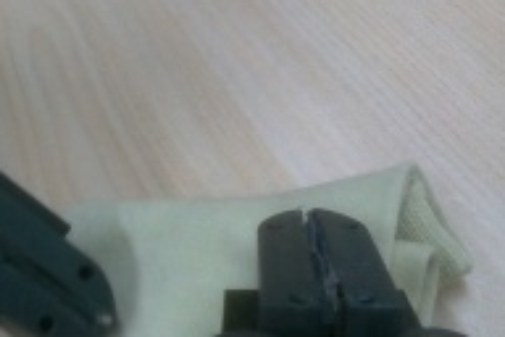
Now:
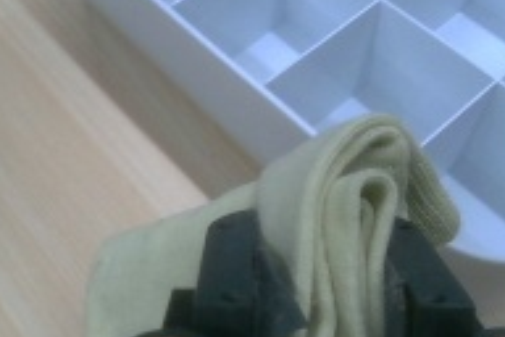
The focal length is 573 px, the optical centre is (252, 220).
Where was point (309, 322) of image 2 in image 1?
moved
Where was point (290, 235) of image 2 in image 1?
moved
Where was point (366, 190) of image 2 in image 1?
moved
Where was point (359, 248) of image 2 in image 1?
moved
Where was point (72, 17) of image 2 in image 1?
out of view
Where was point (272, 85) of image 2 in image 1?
out of view
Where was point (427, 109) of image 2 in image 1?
out of view
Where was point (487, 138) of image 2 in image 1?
out of view
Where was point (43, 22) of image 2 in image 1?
out of view
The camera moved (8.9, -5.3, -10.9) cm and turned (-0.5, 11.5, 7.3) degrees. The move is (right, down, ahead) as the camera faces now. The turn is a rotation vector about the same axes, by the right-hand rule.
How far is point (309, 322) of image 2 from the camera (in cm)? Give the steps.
Same point in image 1: it moved, so can't triangulate
Depth by eye ≈ 8.6 cm
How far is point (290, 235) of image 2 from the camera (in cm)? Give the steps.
Same point in image 1: it moved, so can't triangulate
Depth by eye ≈ 9.2 cm
